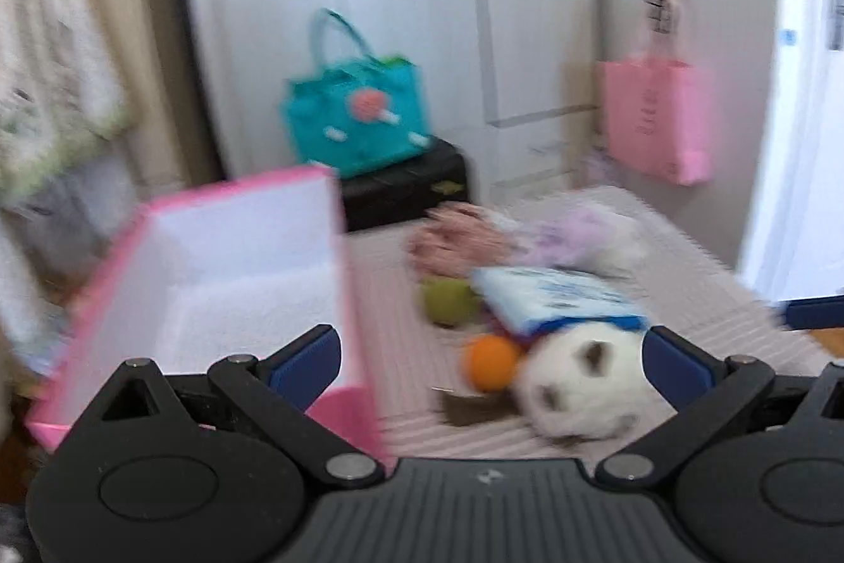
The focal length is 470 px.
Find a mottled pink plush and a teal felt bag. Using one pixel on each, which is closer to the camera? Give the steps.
Mottled pink plush: at (457, 242), depth ~ 43.0 cm
Teal felt bag: at (355, 119), depth ~ 92.9 cm
Depths: 43.0 < 92.9
Closer: mottled pink plush
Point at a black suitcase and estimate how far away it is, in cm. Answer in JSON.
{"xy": [397, 193], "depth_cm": 100.3}
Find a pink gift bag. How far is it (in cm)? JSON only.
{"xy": [654, 96], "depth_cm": 100.2}
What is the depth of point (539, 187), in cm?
143.4
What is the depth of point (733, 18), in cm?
77.8
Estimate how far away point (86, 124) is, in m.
0.77
